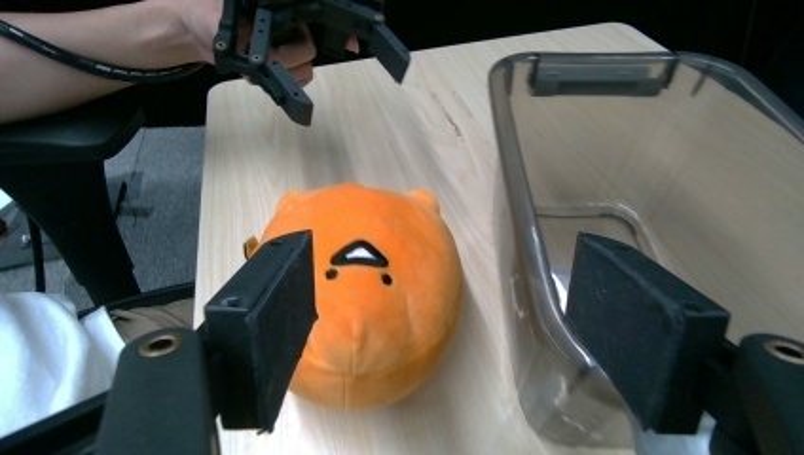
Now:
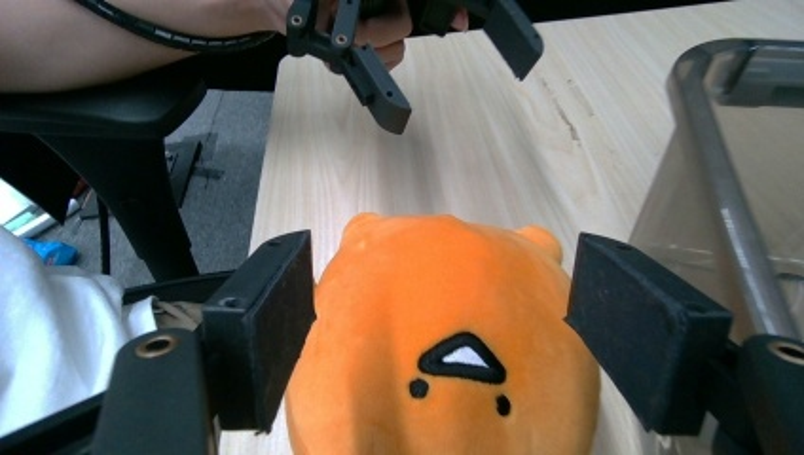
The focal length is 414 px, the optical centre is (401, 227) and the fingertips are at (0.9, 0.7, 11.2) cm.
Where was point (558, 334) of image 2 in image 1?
[426, 244]
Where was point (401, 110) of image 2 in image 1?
[306, 106]
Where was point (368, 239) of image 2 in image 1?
[294, 204]
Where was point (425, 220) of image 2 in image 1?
[335, 187]
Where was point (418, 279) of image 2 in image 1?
[329, 216]
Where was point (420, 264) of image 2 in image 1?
[330, 208]
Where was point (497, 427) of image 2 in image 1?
[383, 290]
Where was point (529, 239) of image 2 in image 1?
[413, 196]
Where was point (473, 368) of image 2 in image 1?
[366, 259]
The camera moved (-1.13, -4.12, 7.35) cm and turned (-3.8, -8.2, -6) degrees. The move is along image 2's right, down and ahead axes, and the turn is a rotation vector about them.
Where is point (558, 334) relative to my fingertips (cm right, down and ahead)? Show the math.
In image 1: (426, 244)
Lens distortion: small
With the camera's turn undone = (426, 244) rotated by (3.8, 8.2, 6) degrees = (486, 222)
Disparity in y = 222 - 334 = -112 px
Pixels from centre = 222 - 227 = -5 px
Depth = (focal length × move down - pixels from centre × move ahead) / disparity = (414 × (-4.12) - (-5) × 7.35) / (-112) = (-1705.68 - (-36.75)) / (-112) = -1668.93 / (-112) = 14.9 cm
Right of the camera = (x - centre x) × depth / focal length = (558 - 401) × 14.9 / 414 = 5.7 cm
Down from the camera = (y - centre y) × depth / focal length = (334 - 227) × 14.9 / 414 = 3.9 cm
From the fingertips = (right, down, depth) - fingertips = (5.7, 3.9, 14.9) - (0.9, 0.7, 11.2) = (4.8, 3.2, 3.7) cm
Between the fingers? no
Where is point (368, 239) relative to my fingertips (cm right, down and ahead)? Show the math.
In image 1: (294, 204)
Lens distortion: small
With the camera's turn undone = (294, 204) rotated by (3.8, 8.2, 6) degrees = (359, 169)
Disparity in y = 169 - 239 = -70 px
Pixels from centre = 169 - 227 = -58 px
Depth = (focal length × move down - pixels from centre × move ahead) / disparity = (414 × (-4.12) - (-58) × 7.35) / (-70) = (-1705.68 - (-426.3)) / (-70) = -1279.38 / (-70) = 18.3 cm
Right of the camera = (x - centre x) × depth / focal length = (368 - 401) × 18.3 / 414 = -1.5 cm
Down from the camera = (y - centre y) × depth / focal length = (239 - 227) × 18.3 / 414 = 0.5 cm
From the fingertips = (right, down, depth) - fingertips = (-1.5, 0.5, 18.3) - (0.9, 0.7, 11.2) = (-2.4, -0.2, 7.1) cm
Between the fingers? no
